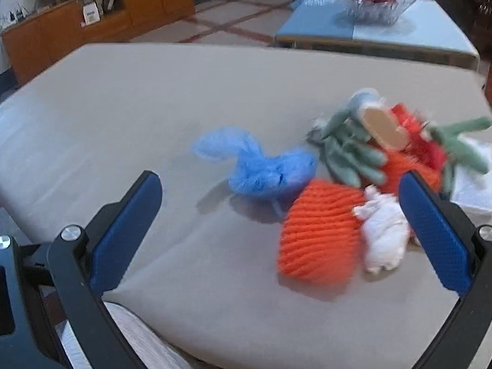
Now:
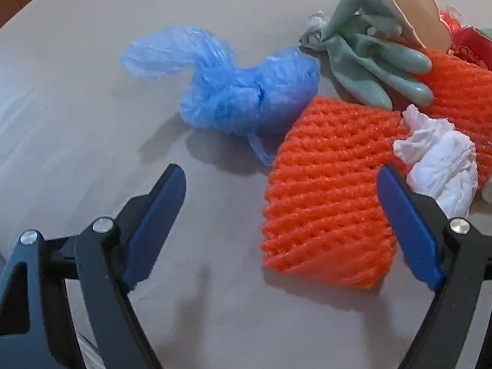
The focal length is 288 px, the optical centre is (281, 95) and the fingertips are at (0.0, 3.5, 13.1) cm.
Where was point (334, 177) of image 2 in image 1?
[319, 224]
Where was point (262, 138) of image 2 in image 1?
[280, 202]
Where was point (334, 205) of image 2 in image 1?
[318, 239]
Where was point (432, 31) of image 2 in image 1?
[392, 137]
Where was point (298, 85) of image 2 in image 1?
[303, 171]
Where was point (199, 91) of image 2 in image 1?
[242, 172]
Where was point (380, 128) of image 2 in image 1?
[349, 199]
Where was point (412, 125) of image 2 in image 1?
[368, 198]
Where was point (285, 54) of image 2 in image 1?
[296, 150]
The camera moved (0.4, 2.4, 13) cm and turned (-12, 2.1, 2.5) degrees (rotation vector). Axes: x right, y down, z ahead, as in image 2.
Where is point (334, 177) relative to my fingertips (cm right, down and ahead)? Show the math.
In image 1: (319, 224)
Lens distortion: too large to triangulate
Depth: about 14.0 cm
Right of the camera: about 2.7 cm
Down from the camera: about 4.2 cm
Offset = (right, down, depth) - fingertips = (2.7, 4.2, 14.0) - (0.0, 3.5, 13.1) = (2.7, 0.7, 0.9) cm
If I closed now, would that point be between the fingertips? maybe
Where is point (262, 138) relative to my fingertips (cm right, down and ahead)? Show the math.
In image 1: (280, 202)
Lens distortion: too large to triangulate
Depth: about 19.5 cm
Right of the camera = (x - centre x) * depth / focal length = (262 - 281) * 19.5 / 288 = -1.3 cm
Down from the camera = (y - centre y) * depth / focal length = (138 - 95) * 19.5 / 288 = 2.9 cm
Offset = (right, down, depth) - fingertips = (-1.3, 2.9, 19.5) - (0.0, 3.5, 13.1) = (-1.3, -0.6, 6.4) cm
If I closed now, would that point be between the fingertips? no
